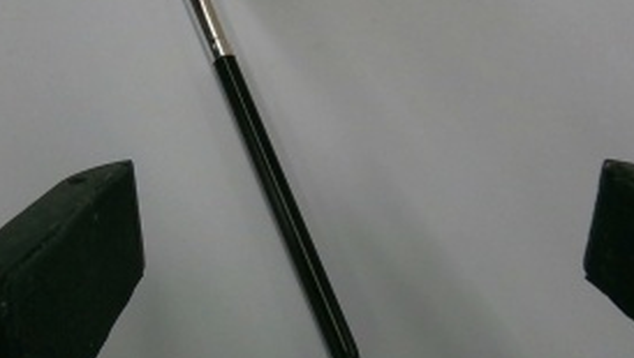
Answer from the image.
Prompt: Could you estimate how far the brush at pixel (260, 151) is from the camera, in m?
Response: 0.155 m

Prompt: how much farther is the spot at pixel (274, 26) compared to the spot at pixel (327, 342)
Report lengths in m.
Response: 0.027 m

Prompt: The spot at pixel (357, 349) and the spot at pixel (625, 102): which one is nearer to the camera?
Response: the spot at pixel (357, 349)

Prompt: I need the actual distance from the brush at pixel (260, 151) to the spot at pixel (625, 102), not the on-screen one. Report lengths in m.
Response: 0.129 m

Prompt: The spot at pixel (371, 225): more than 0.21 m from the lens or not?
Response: no

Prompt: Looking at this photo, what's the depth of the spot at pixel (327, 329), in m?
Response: 0.143 m

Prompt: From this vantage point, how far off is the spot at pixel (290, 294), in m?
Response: 0.146 m

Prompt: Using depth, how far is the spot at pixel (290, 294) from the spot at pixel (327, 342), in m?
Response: 0.017 m

